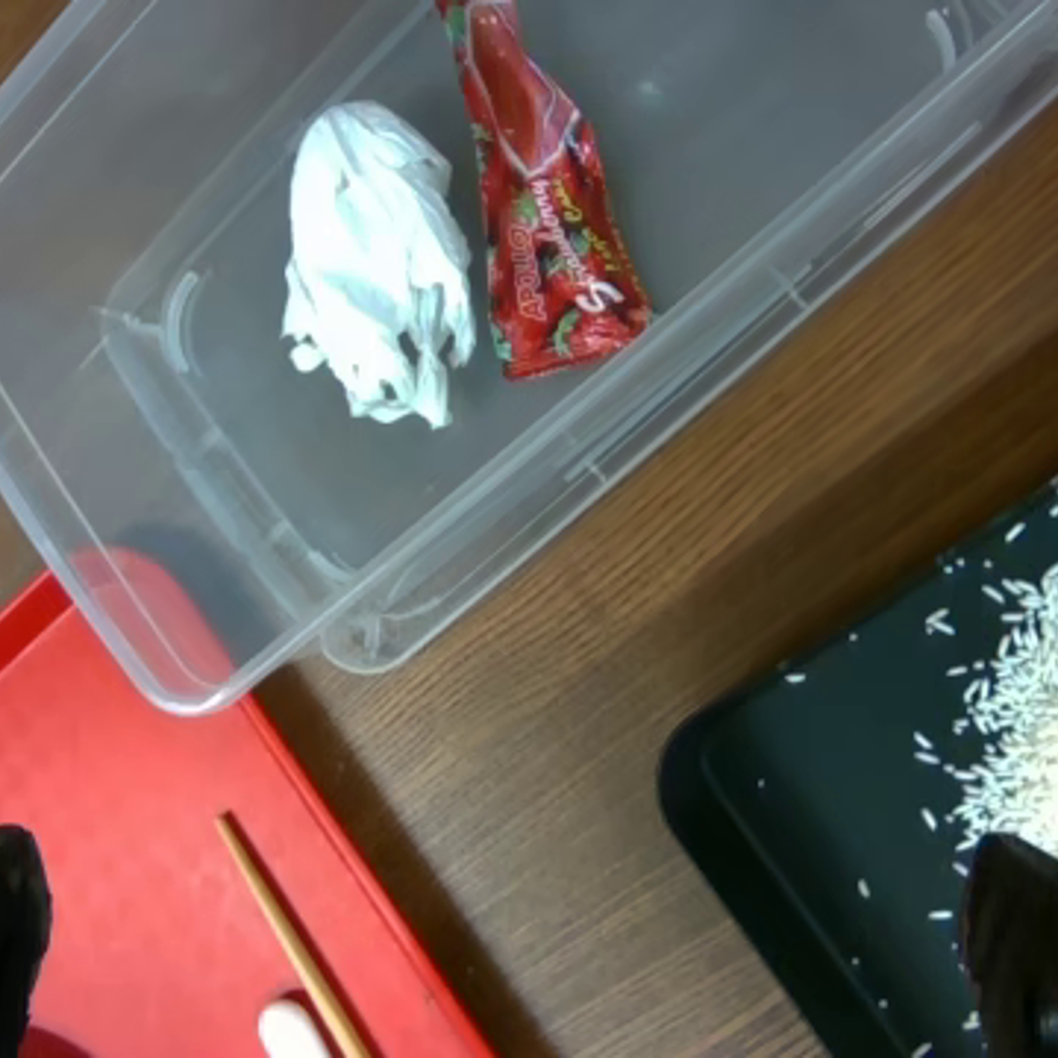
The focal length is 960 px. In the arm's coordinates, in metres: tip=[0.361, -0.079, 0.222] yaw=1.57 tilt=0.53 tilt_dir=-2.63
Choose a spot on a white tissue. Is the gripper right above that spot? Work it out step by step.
White tissue: at (377, 260)
Going straight down, the gripper lands at: (698, 649)
Error right in the image ≈ -0.101 m
Error up in the image ≈ 0.129 m
Image right, in the arm's axes = (cos(yaw), sin(yaw)) = (cos(1.57), sin(1.57)) = (0.001, 1.000)
Image up, in the arm's axes = (-sin(yaw), cos(yaw)) = (-1.000, 0.001)
Move = error right × image right + error up × image up = -0.101 × (0.001, 1.000) + 0.129 × (-1.000, 0.001) = (-0.129, -0.101) m
Goal = tip + move = (0.361, -0.079) + (-0.129, -0.101) = (0.232, -0.180) m
Length of the move = √((-0.129)² + (-0.101)²) = 0.164 m
Lined up (within 0.02 m)? 0.164 ≥ 0.02, so no
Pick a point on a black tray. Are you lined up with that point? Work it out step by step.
Black tray: at (794, 783)
Going straight down, the gripper lands at: (698, 649)
Error right in the image ≈ 0.031 m
Error up in the image ≈ -0.042 m
Image right, in the arm's axes = (cos(yaw), sin(yaw)) = (cos(1.57), sin(1.57)) = (0.001, 1.000)
Image up, in the arm's axes = (-sin(yaw), cos(yaw)) = (-1.000, 0.001)
Move = error right × image right + error up × image up = 0.031 × (0.001, 1.000) + (-0.042) × (-1.000, 0.001) = (0.042, 0.031) m
Goal = tip + move = (0.361, -0.079) + (0.042, 0.031) = (0.403, -0.048) m
Length of the move = √(0.042² + 0.031²) = 0.052 m
Lined up (within 0.02 m)? 0.052 ≥ 0.02, so no
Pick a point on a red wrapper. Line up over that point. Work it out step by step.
Red wrapper: at (565, 292)
Going straight down, the gripper lands at: (698, 649)
Error right in the image ≈ -0.038 m
Error up in the image ≈ 0.115 m
Image right, in the arm's axes = (cos(yaw), sin(yaw)) = (cos(1.57), sin(1.57)) = (0.001, 1.000)
Image up, in the arm's axes = (-sin(yaw), cos(yaw)) = (-1.000, 0.001)
Move = error right × image right + error up × image up = -0.038 × (0.001, 1.000) + 0.115 × (-1.000, 0.001) = (-0.115, -0.038) m
Goal = tip + move = (0.361, -0.079) + (-0.115, -0.038) = (0.246, -0.117) m
Length of the move = √((-0.115)² + (-0.038)²) = 0.121 m
Lined up to begin with (within 0.02 m)? 0.121 ≥ 0.02, so no
